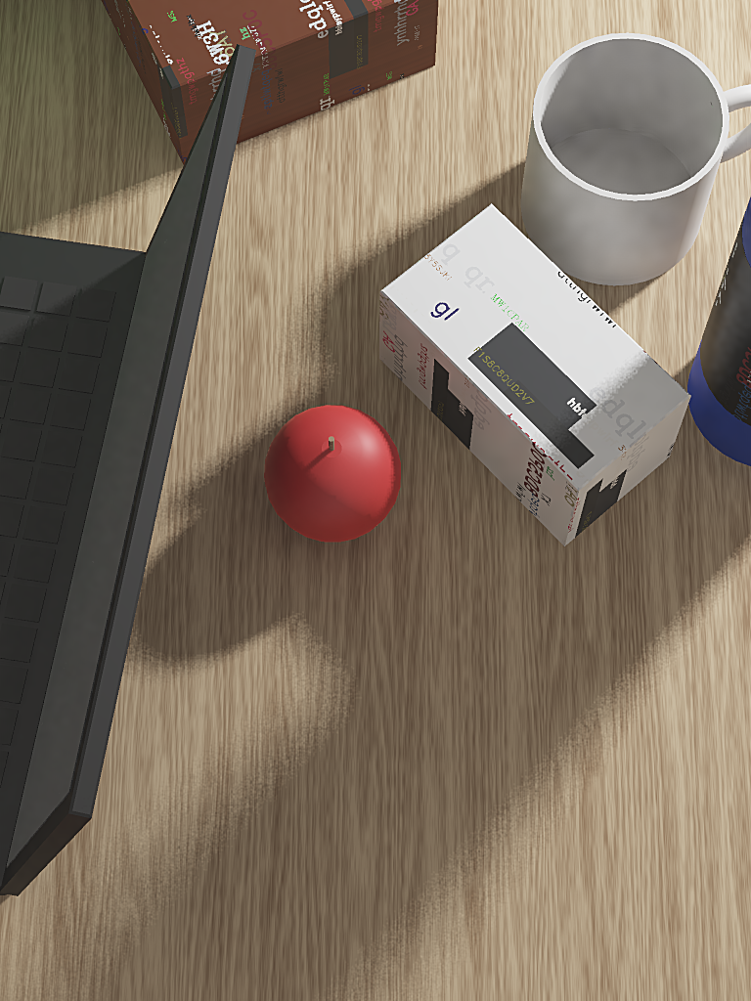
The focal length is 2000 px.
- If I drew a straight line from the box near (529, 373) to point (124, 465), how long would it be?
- ~0.192 m
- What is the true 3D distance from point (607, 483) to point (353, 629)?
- ~0.132 m
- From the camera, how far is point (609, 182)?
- ~0.986 m
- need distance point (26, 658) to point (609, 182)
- ~0.367 m
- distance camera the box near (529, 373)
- ~0.875 m
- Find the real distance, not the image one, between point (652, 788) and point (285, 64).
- ~0.381 m
